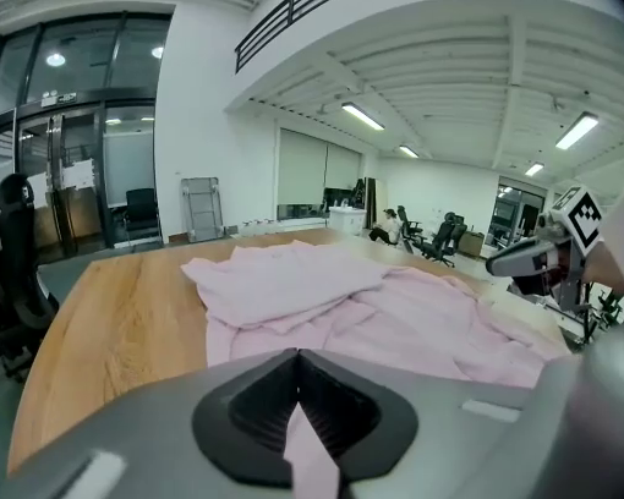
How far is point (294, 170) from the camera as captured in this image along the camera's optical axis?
4.28 metres

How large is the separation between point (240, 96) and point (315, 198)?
3.13 meters

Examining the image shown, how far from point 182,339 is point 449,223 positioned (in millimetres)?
3804

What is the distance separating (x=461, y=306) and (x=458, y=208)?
6.24 meters

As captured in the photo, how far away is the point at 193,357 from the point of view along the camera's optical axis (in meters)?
0.18

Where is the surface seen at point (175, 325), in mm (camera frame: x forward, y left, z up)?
(222, 205, -115)

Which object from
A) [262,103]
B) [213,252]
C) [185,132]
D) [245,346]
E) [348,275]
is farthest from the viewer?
[262,103]

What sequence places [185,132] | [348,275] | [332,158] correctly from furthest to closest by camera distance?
[332,158] > [185,132] > [348,275]

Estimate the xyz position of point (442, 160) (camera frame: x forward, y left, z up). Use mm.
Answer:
(4850, -4018, 2735)

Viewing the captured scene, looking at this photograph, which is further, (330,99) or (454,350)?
(330,99)

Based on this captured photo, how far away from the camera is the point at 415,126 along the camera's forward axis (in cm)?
333.0

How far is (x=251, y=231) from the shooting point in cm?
361.3

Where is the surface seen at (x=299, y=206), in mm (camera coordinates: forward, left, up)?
(4741, 325, 1135)

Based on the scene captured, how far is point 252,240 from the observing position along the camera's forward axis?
653mm

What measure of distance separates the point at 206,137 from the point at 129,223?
1915mm

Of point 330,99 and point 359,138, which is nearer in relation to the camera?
point 330,99

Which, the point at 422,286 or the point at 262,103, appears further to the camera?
the point at 262,103

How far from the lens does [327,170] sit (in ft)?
16.48

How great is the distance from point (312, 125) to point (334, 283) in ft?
15.82

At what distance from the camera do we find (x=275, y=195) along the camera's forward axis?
12.955 feet

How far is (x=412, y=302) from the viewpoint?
1.087 feet

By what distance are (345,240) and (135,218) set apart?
3293mm

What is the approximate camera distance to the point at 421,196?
18.102 ft
